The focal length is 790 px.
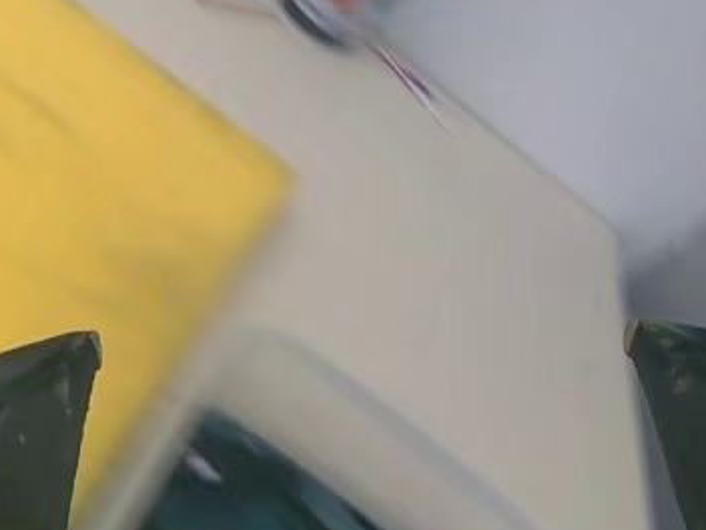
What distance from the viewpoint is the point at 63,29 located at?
0.36 metres

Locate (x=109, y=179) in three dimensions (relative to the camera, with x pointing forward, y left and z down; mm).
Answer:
(319, 101, -36)

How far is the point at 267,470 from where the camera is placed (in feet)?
0.89

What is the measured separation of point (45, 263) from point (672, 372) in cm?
23.0

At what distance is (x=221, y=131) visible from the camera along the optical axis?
1.275 ft

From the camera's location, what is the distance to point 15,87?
1.037ft

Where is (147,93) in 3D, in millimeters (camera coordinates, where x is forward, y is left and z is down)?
(370, 99, -83)

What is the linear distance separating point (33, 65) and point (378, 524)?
23.9cm

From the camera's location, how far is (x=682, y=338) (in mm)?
96

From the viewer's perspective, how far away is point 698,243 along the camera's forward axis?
0.63m

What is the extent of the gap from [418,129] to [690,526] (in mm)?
495

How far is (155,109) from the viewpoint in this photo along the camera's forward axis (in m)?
0.37

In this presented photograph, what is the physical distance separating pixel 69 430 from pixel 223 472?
0.17m

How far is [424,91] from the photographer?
620mm

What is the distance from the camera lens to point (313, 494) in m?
0.28

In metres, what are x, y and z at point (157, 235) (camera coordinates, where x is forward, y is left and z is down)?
(0.317, 0.081, -0.012)

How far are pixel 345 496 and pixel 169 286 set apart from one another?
105 mm

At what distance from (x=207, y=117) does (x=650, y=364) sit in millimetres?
320
